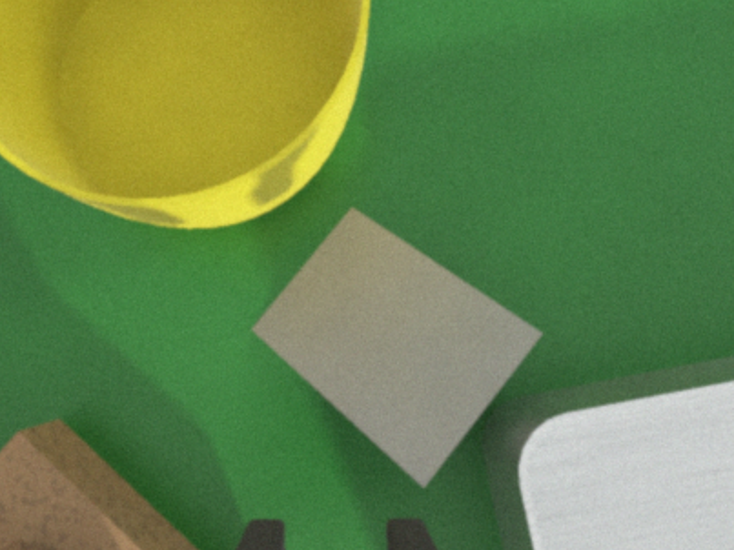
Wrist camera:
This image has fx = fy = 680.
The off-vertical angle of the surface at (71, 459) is 0 degrees.
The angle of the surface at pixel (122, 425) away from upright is 90 degrees.
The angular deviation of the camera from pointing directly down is 5 degrees.
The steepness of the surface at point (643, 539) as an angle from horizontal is 0 degrees.
